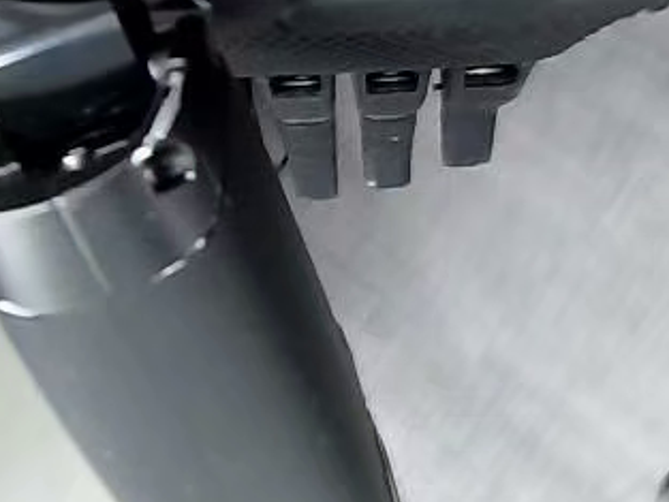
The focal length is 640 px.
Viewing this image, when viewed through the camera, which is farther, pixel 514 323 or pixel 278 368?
pixel 514 323

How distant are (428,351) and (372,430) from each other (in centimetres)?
58.0

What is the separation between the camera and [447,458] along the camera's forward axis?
68.4cm

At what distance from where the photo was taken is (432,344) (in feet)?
2.170

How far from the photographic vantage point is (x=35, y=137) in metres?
0.065

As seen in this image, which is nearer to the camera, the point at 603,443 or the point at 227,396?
the point at 227,396

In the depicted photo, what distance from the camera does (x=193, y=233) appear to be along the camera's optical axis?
0.066m

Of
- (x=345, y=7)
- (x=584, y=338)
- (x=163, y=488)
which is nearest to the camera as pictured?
(x=345, y=7)

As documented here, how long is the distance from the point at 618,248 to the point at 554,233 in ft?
0.177

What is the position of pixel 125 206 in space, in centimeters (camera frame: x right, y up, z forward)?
(-2.1, 0.4, 6.2)

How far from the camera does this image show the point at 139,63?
0.060 meters

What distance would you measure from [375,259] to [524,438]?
0.751ft

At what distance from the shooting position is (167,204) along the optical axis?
0.209 ft

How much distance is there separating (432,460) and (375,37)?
675 millimetres

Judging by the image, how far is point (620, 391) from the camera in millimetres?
602

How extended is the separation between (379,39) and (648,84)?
540mm

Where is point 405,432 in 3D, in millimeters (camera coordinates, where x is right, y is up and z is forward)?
(74, -194, 696)

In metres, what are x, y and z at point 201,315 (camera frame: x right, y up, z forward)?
(-0.015, -0.007, 0.070)

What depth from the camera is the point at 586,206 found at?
575 mm

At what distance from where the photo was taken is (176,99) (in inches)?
2.44

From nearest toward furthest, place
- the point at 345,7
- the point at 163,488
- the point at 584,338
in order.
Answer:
the point at 345,7, the point at 163,488, the point at 584,338

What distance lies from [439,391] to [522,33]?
0.631 metres
